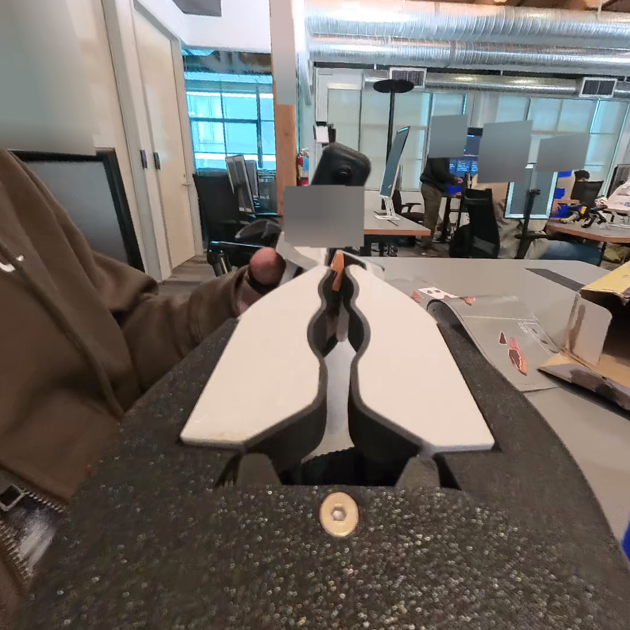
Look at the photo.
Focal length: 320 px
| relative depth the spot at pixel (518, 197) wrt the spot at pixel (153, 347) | 139 cm |
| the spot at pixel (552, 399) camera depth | 28 cm |
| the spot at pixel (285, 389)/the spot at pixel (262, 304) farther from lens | the spot at pixel (262, 304) |
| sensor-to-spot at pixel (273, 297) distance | 11 cm |
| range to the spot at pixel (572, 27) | 352 cm |
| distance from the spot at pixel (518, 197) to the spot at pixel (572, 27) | 399 cm |
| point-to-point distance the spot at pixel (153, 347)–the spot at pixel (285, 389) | 34 cm |
